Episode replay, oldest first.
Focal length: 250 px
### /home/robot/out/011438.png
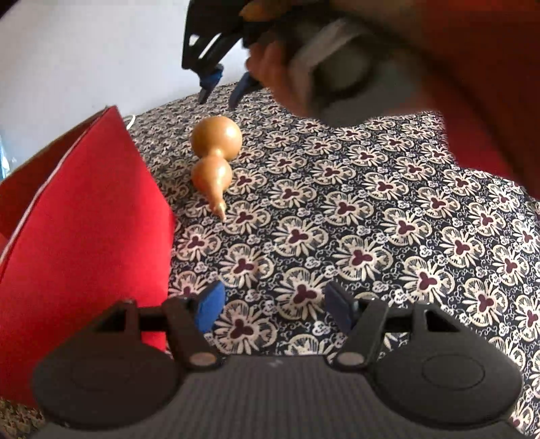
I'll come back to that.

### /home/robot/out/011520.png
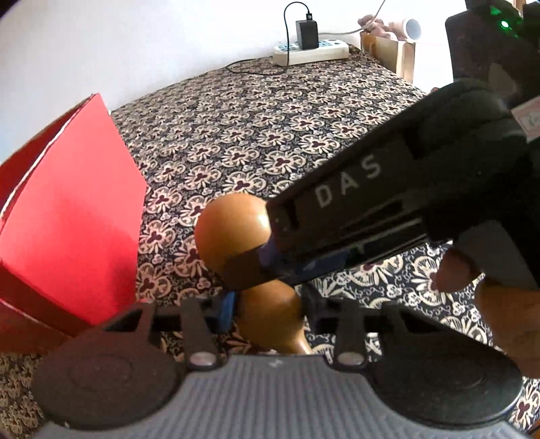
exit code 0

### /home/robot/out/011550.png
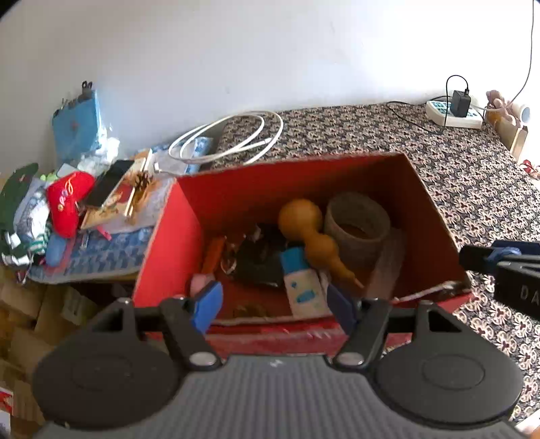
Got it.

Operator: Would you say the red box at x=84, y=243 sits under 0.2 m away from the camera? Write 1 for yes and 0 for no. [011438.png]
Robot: 1
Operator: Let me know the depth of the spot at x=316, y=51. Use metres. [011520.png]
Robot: The spot at x=316, y=51 is at a depth of 0.433 m.
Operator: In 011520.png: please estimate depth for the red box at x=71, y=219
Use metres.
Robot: The distance between the lens and the red box at x=71, y=219 is 0.119 m.
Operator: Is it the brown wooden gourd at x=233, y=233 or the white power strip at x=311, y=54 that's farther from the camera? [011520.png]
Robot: When the brown wooden gourd at x=233, y=233 and the white power strip at x=311, y=54 are compared by camera distance, the farther is the white power strip.
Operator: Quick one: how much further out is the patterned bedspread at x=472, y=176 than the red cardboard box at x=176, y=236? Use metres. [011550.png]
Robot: The front-to-back separation from the red cardboard box at x=176, y=236 back to the patterned bedspread at x=472, y=176 is 0.115 m.
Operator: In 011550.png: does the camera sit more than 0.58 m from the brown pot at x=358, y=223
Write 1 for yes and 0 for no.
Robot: 0
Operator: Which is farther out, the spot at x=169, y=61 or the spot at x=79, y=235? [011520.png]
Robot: Checking the spot at x=169, y=61 against the spot at x=79, y=235, the farther from the camera turns out to be the spot at x=169, y=61.
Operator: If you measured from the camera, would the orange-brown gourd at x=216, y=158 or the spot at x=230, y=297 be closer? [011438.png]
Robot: Between the spot at x=230, y=297 and the orange-brown gourd at x=216, y=158, the nearer to the camera turns out to be the spot at x=230, y=297.
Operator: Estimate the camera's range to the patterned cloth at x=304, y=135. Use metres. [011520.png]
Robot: The distance between the lens and the patterned cloth at x=304, y=135 is 0.277 m.
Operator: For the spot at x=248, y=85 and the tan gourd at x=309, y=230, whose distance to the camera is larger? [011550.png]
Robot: Of the spot at x=248, y=85 and the tan gourd at x=309, y=230, the one farther from the camera is the spot at x=248, y=85.
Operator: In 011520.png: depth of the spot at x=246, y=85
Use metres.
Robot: The spot at x=246, y=85 sits 0.408 m from the camera.
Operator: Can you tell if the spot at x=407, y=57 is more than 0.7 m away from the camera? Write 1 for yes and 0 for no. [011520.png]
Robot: 0
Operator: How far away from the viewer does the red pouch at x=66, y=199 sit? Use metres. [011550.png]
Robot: The image puts the red pouch at x=66, y=199 at a depth of 0.439 m.
